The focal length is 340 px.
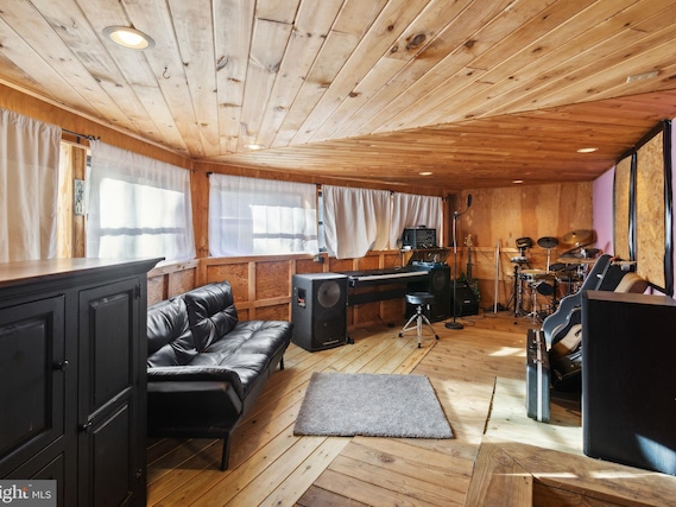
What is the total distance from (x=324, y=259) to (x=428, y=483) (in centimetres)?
333

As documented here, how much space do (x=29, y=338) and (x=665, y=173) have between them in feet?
10.9

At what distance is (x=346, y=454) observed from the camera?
7.09ft

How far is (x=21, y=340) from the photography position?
113 cm

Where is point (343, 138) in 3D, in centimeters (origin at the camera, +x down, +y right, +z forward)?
(-95, 5, 285)

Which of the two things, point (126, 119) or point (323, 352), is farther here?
point (323, 352)

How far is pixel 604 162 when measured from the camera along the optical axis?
364cm

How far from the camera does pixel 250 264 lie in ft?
14.0

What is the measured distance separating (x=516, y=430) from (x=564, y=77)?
210 centimetres

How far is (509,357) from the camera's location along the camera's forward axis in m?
3.67

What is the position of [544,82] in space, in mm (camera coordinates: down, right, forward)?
(-870, 1055, 1703)

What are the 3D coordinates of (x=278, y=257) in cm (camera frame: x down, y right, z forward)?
(5, -76, 450)

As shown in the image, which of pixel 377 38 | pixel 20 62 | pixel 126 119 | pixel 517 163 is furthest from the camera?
pixel 517 163

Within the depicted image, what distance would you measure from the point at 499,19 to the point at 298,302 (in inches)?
139

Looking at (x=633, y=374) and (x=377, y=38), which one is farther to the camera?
(x=633, y=374)

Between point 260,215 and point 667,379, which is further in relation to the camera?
point 260,215

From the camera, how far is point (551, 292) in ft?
16.5

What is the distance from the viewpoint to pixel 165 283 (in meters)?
3.34

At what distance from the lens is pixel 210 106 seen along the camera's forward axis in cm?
218

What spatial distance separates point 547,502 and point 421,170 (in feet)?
11.6

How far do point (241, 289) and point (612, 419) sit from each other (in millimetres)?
3643

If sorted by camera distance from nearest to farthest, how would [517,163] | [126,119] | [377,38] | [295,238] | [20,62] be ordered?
[377,38] → [20,62] → [126,119] → [517,163] → [295,238]

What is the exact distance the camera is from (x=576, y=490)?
1.68m
